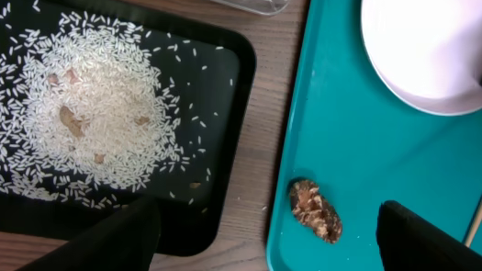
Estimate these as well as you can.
Would the horizontal pixel coordinate of the centre be larger than that of the black tray near <15, 214>?
Yes
Is a rightward sweep from the image centre the one that risks meeting the black tray near <15, 214>?
No
